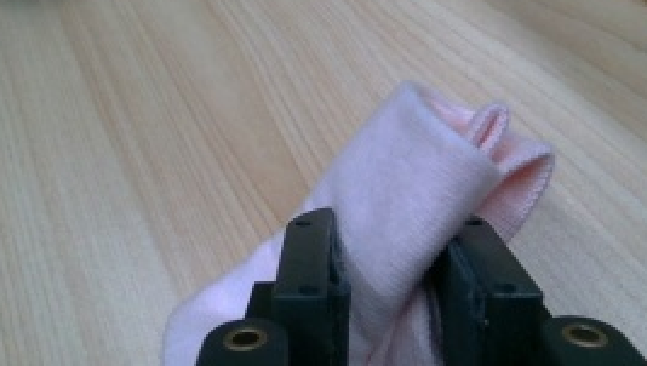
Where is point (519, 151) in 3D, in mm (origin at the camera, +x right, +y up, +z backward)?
(36, 6, -96)

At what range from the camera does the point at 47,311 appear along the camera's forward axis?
147 mm

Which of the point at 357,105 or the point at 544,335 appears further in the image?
the point at 357,105

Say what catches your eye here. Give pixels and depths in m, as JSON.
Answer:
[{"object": "rolled pink sock", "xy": [422, 180], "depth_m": 0.090}]

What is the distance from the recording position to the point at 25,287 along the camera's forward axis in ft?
0.501

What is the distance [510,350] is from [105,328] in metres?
0.111

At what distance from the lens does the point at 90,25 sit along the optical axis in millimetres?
214

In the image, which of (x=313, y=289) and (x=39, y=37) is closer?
(x=313, y=289)

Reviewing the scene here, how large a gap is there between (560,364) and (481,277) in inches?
0.70

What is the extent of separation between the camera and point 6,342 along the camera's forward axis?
144 millimetres

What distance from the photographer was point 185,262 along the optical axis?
147 millimetres

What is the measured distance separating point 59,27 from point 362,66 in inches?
5.06

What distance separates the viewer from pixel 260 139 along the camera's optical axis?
16.5cm

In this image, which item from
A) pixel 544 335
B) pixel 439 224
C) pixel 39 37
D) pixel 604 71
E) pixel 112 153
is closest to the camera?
pixel 544 335

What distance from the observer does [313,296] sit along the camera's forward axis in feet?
0.231

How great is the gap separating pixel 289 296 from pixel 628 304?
8.9 cm

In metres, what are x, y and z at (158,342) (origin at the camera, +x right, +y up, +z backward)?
(-0.042, -0.041, -0.134)

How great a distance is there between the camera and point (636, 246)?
0.124 meters
